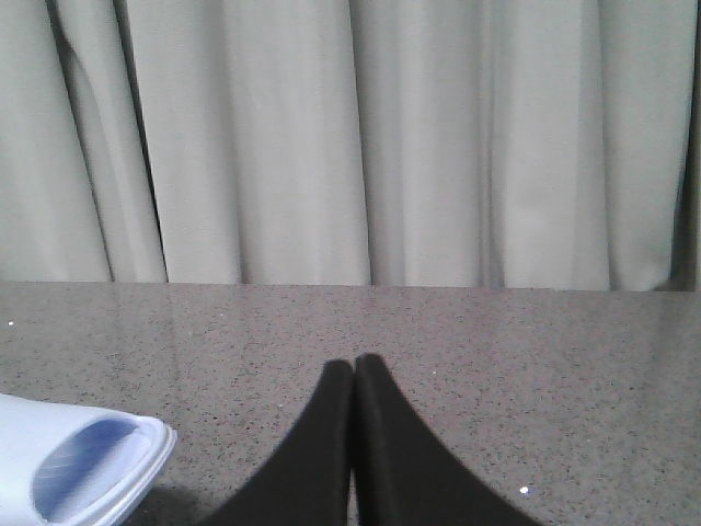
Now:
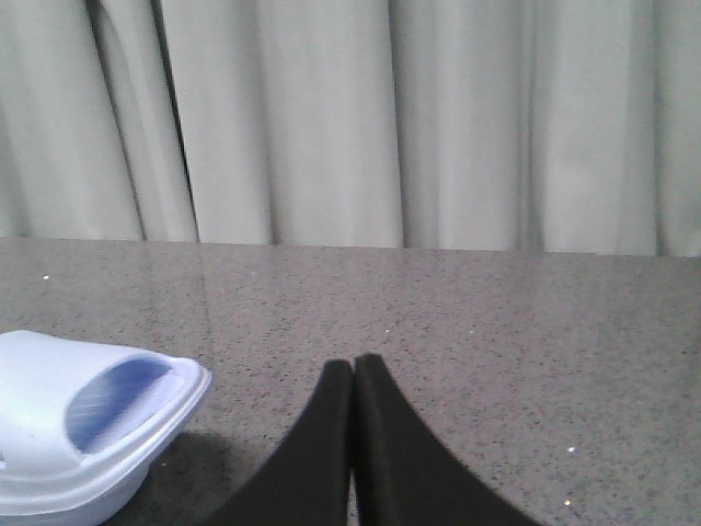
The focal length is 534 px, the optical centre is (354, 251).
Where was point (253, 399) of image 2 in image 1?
[219, 449]
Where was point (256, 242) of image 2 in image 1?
[225, 282]
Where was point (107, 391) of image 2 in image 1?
[73, 452]
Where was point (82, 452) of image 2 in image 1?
[48, 520]
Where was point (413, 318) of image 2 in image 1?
hidden
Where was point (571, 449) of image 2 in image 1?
[523, 490]
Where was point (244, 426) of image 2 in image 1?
[211, 478]
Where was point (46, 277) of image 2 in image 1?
[11, 323]
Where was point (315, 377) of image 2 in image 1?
[282, 423]
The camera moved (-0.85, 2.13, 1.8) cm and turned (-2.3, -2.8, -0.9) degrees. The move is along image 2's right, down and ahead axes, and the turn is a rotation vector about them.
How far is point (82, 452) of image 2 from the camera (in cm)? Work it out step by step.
Match in image 1: (48, 520)
Lens distortion: small
Corrected for the turn = (48, 520) rotated by (2.3, 2.8, 0.9) degrees = (83, 483)
Disparity in y = 483 - 452 = 31 px
Pixels from centre = 483 - 251 = 232 px
Depth = (focal length * move down - pixels from centre * move ahead) / disparity = (534 * 2.13 - 232 * 1.8) / 31 = (1137.42 - 417.6) / 31 = 719.82 / 31 = 23.2 cm
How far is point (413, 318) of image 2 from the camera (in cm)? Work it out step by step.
Match in image 1: hidden, so can't triangulate
Estimated depth ≈ 50.0 cm
